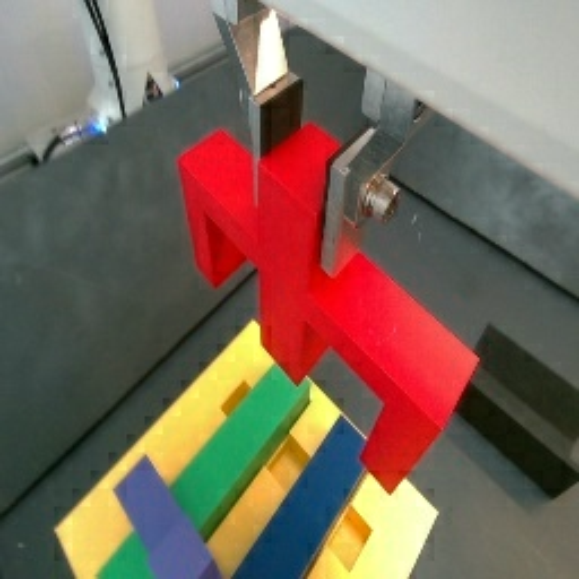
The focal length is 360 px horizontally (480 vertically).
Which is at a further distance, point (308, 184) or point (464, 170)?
point (464, 170)

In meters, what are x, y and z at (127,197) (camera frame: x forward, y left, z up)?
(0.414, 0.182, 0.083)

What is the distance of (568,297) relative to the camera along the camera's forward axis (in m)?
0.491

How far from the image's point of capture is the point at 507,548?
1.099 feet

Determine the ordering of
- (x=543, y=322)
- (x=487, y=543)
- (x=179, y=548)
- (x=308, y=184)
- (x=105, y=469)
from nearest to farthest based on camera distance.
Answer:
(x=308, y=184)
(x=179, y=548)
(x=487, y=543)
(x=105, y=469)
(x=543, y=322)

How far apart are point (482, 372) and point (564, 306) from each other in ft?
0.551

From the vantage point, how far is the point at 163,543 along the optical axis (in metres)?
0.221

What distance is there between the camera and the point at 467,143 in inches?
22.04

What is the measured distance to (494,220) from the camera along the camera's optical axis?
0.537 m

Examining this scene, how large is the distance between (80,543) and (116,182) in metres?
0.279

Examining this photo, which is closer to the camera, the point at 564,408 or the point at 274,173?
the point at 274,173

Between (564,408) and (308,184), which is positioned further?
(564,408)

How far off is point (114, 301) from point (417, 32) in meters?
0.405

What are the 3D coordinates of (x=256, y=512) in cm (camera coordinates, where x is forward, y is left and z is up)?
(30.1, 2.2, -14.1)

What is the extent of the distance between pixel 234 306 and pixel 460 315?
12.06 inches

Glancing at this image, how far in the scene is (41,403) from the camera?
1.192 ft

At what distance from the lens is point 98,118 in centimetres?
57.3

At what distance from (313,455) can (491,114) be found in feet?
0.875

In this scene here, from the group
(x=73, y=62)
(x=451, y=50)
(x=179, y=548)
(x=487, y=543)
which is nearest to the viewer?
(x=451, y=50)

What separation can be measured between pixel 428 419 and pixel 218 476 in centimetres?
20.8

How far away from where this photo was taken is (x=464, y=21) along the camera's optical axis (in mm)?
60

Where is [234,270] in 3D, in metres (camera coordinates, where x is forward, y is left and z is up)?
(0.240, 0.033, 0.011)

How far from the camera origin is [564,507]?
35.3 centimetres
